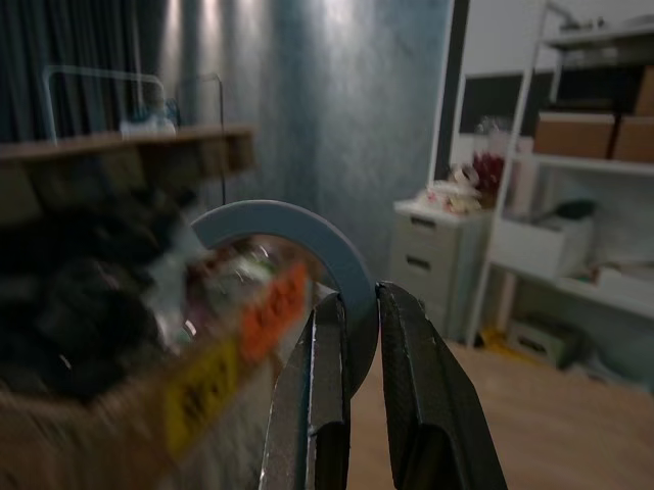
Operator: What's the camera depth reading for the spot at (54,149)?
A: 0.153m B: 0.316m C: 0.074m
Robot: B
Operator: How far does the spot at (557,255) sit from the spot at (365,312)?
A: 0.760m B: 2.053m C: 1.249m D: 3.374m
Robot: C
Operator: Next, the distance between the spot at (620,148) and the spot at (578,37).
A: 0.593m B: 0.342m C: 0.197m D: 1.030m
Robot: B
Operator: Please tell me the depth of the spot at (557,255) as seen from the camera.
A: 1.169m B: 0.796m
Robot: A
